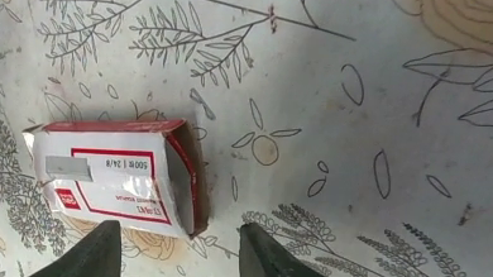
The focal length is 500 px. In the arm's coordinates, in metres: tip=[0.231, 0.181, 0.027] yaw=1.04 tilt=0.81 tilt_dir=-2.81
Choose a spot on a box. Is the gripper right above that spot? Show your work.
Box: at (133, 172)
Going straight down, the gripper lands at: (223, 206)
Gap right in the picture ~ -0.026 m
Gap up in the picture ~ 0.010 m
Picture right, in the arm's axes = (cos(yaw), sin(yaw)) = (cos(1.04), sin(1.04)) = (0.506, 0.862)
Picture up, in the arm's axes = (-sin(yaw), cos(yaw)) = (-0.862, 0.506)
Move = gap right * picture right + gap up * picture up = -0.026 * (0.506, 0.862) + 0.010 * (-0.862, 0.506) = (-0.022, -0.017) m
New position = tip + move = (0.231, 0.181) + (-0.022, -0.017) = (0.209, 0.164) m
Distance to move = sqrt((-0.022)**2 + (-0.017)**2) = 0.028 m
Lined up (within 0.02 m)? 0.028 >= 0.02, so no
